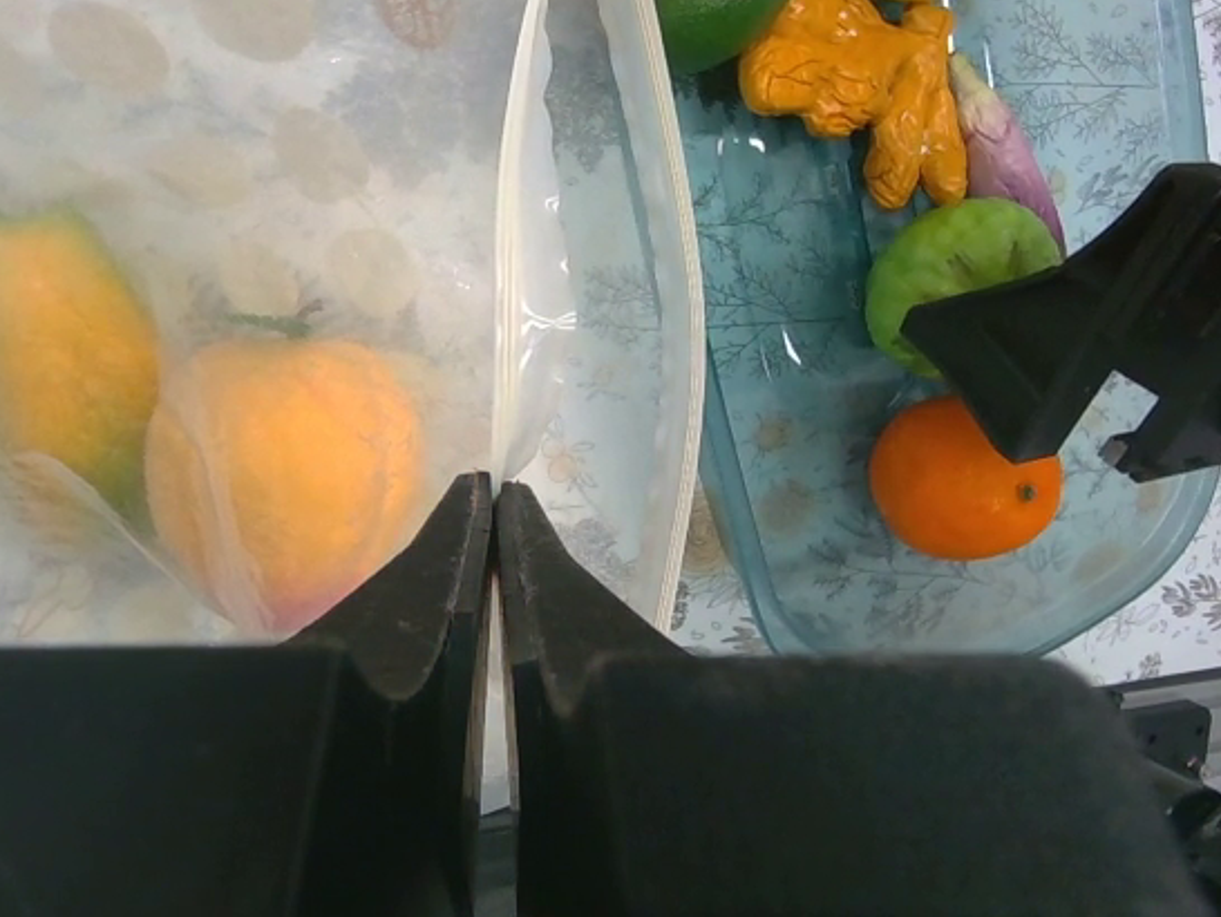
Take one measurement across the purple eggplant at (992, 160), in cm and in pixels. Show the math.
Physical size ≈ 3.0 cm
Endpoints: (968, 172), (1030, 144)
Size in pixels = √((1030 − 968)² + (172 − 144)²) = 68 px
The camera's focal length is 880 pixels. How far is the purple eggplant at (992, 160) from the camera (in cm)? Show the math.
Distance from the camera = focal length × physical size / size in pixels = 880 × 3.0 / 68 = 38.8 cm
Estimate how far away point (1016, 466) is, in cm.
35.7
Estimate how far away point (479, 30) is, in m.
0.337
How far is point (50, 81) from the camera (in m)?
0.294
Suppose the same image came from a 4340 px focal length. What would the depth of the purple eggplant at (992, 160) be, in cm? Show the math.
Distance from the camera = focal length × physical size / size in pixels = 4340 × 3.0 / 68 = 191.5 cm
